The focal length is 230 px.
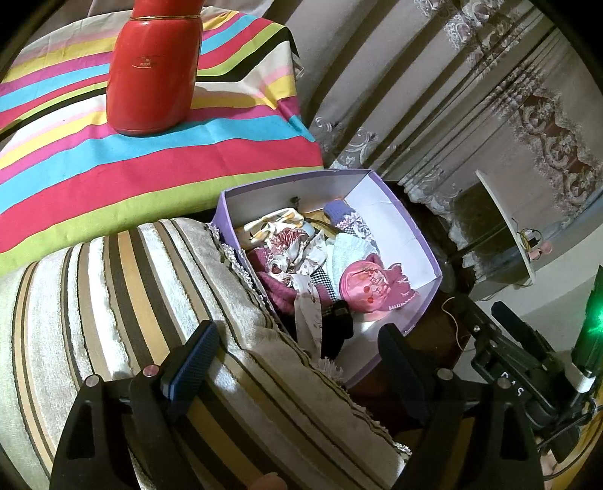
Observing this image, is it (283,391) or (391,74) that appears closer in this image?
(283,391)

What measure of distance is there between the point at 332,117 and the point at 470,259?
1556mm

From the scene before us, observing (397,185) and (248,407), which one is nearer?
(248,407)

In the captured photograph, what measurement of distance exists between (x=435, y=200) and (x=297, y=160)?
5.517 ft

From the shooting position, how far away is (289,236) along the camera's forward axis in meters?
0.279

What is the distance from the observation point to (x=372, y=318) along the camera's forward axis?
36.0 cm

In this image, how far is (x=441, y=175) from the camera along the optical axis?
1.382 meters

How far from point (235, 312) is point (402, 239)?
0.362 meters

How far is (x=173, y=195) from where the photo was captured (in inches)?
8.58

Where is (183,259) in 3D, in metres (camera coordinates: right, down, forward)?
(-0.079, 0.000, 0.148)

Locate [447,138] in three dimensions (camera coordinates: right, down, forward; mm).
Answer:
(1019, -823, 1175)

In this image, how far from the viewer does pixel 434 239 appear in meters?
1.644

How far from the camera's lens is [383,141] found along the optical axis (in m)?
0.941

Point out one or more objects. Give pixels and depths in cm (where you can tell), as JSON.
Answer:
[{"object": "red flask", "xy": [153, 64]}, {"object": "round pink pouch", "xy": [360, 283], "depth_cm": 29.4}, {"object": "bright striped cloth", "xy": [113, 166], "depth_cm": 19.4}, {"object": "striped cushion", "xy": [113, 294], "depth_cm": 11.1}, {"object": "purple-edged cardboard box", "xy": [407, 230], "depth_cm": 38.8}]

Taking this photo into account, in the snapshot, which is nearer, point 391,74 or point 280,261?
point 280,261

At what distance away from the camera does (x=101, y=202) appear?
6.88 inches

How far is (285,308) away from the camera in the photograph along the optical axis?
0.216 meters

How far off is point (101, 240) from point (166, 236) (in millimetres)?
57
